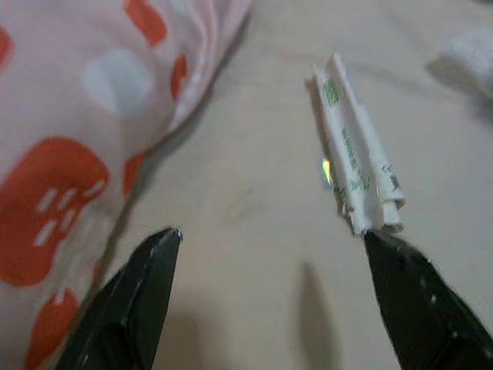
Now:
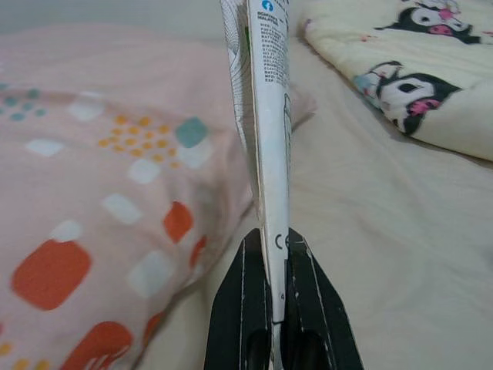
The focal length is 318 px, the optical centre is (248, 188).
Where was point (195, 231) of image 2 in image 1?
[171, 44]
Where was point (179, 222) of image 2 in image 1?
[149, 24]
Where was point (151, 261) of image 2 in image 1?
[116, 63]
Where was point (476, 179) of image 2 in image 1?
[480, 17]
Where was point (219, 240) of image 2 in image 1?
[202, 71]
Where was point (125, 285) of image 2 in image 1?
[81, 89]
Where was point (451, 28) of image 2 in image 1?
out of view
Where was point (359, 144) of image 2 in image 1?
out of view
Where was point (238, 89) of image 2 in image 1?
out of view
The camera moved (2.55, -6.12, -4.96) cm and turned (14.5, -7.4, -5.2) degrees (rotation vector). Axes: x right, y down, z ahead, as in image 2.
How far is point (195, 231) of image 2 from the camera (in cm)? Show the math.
In image 1: (171, 44)
Lens distortion: small
Corrected for the turn = (171, 44) rotated by (-14.5, 7.4, 5.2) degrees = (226, 131)
Disparity in y = 131 - 231 = -100 px
Pixels from centre = 131 - 188 = -57 px
Depth = (focal length * move down - pixels from centre * move ahead) / disparity = (318 * (-6.12) - (-57) * (-4.96)) / (-100) = (-1946.16 - 282.72) / (-100) = -2228.88 / (-100) = 22.3 cm
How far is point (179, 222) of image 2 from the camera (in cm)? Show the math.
In image 1: (149, 24)
Lens distortion: small
Corrected for the turn = (149, 24) rotated by (-14.5, 7.4, 5.2) degrees = (209, 113)
Disparity in y = 113 - 222 = -109 px
Pixels from centre = 113 - 188 = -75 px
Depth = (focal length * move down - pixels from centre * move ahead) / disparity = (318 * (-6.12) - (-75) * (-4.96)) / (-109) = (-1946.16 - 372) / (-109) = -2318.16 / (-109) = 21.3 cm
